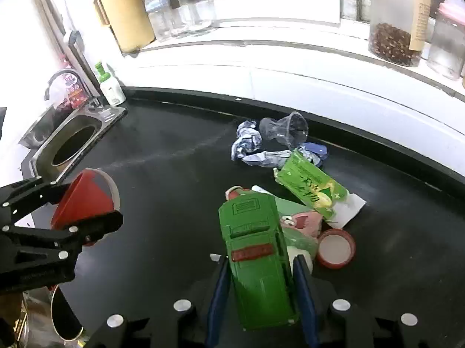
distance from the cup at (x=83, y=202) to the red lid at (x=335, y=248) is roughly 28.3 cm
From the image, the width of the green toy truck at (x=257, y=254) is estimated at 3.0 cm.
Depth comparison of the cup at (x=83, y=202) and the green toy truck at (x=257, y=254): the farther is the cup.
The red lid at (x=335, y=248) appears at a camera distance of 28.5 cm.
